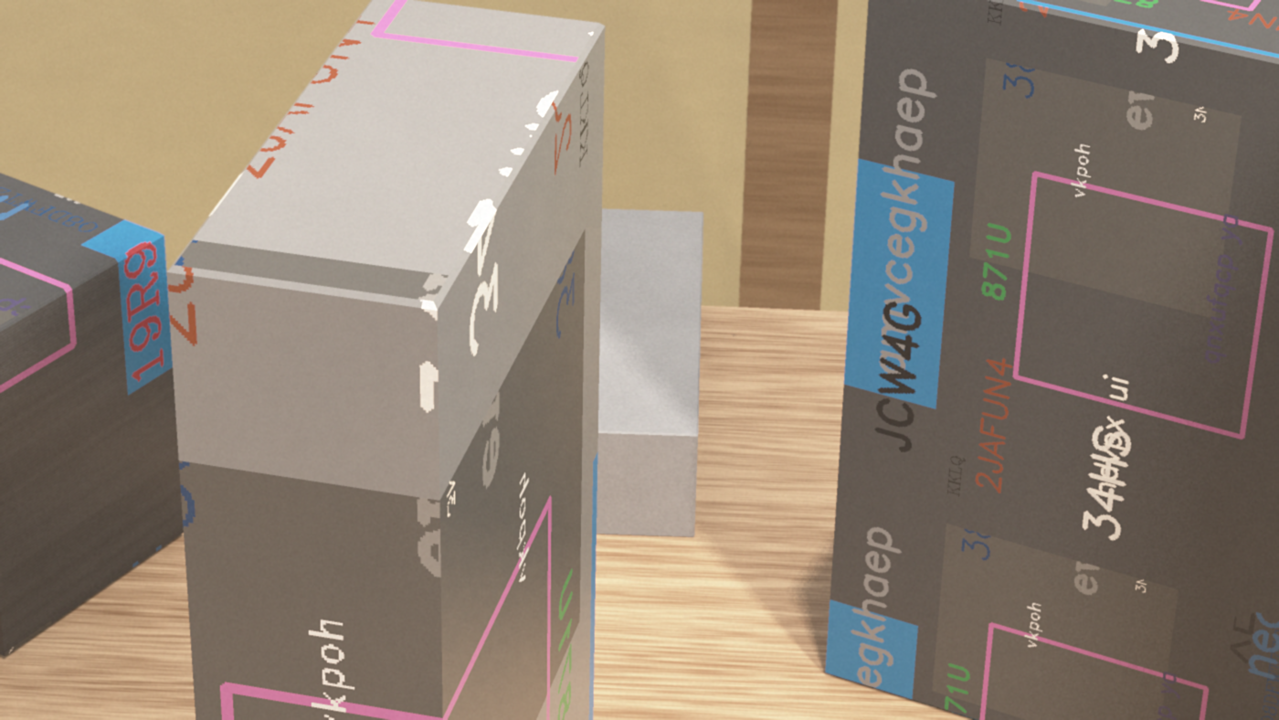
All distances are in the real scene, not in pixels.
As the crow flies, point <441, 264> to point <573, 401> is 89 mm.
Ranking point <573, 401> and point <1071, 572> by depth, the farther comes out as point <1071, 572>.
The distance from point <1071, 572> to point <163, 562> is 204 mm.
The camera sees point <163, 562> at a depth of 702 mm.
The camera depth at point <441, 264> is 440 mm.
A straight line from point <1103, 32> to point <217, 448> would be 200 mm long.
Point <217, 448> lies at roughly 451 mm from the camera.
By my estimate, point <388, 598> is 458 mm from the camera.
